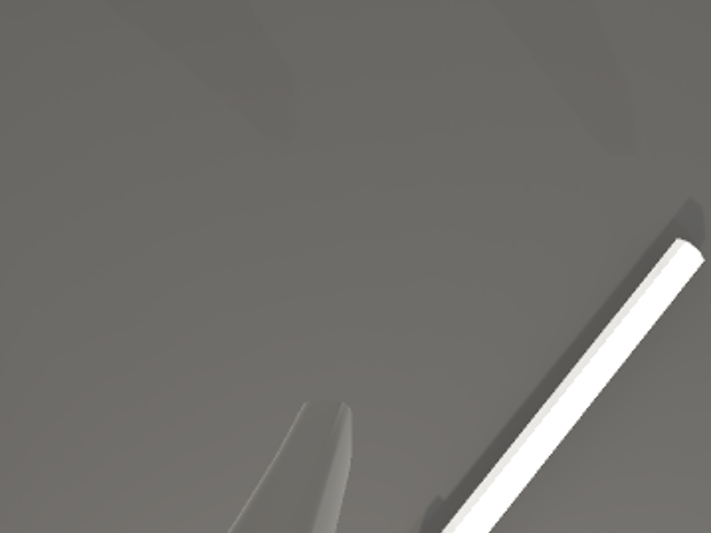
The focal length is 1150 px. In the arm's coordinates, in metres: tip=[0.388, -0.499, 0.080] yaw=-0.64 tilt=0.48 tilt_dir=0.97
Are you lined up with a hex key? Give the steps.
Hex key: at (549, 432)
Spot straight below the gripper: (553, 429)
Error right in the image ≈ -0.001 m
Error up in the image ≈ -0.001 m
Image right, in the arm's axes = (cos(yaw), sin(yaw)) = (cos(-0.64), sin(-0.64)) = (0.802, -0.597)
Image up, in the arm's axes = (-sin(yaw), cos(yaw)) = (0.597, 0.802)
Move = error right × image right + error up × image up = -0.001 × (0.802, -0.597) + (-0.001) × (0.597, 0.802) = (-0.001, 0.000) m
New position = tip + move = (0.388, -0.499) + (-0.001, 0.000) = (0.387, -0.499) m
Length of the move = √((-0.001)² + 0.000²) = 0.001 m
Lined up (within 0.02 m)? 0.001 < 0.02, so yes
